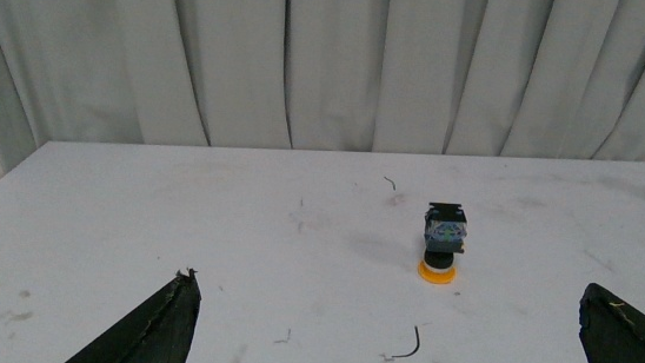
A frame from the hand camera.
Query: How far should you strafe to line up with the yellow button near <441, 243> (centimetres)?
Result: Right: 8.7cm
Query: Advance the TCP 10cm along its approach direction: would it remain short of the yellow button near <441, 243>? Answer yes or no.
Result: Yes
